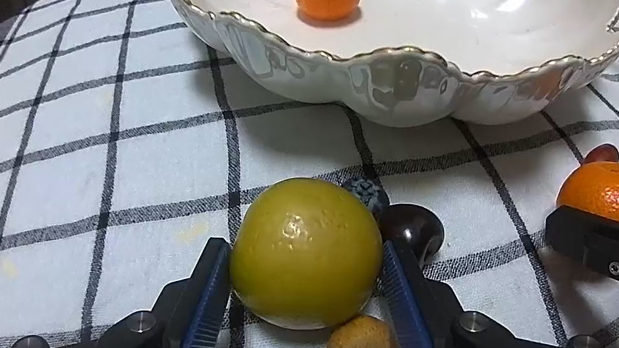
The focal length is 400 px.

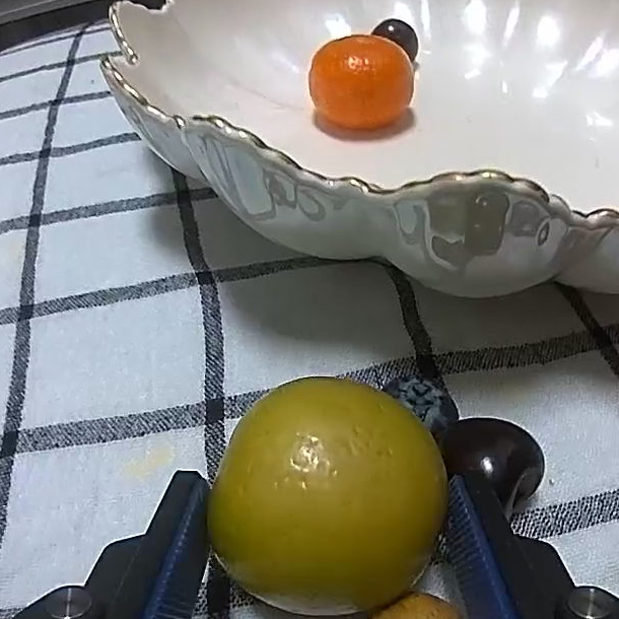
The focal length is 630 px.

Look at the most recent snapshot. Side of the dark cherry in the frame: right.
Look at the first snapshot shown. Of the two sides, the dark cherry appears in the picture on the right.
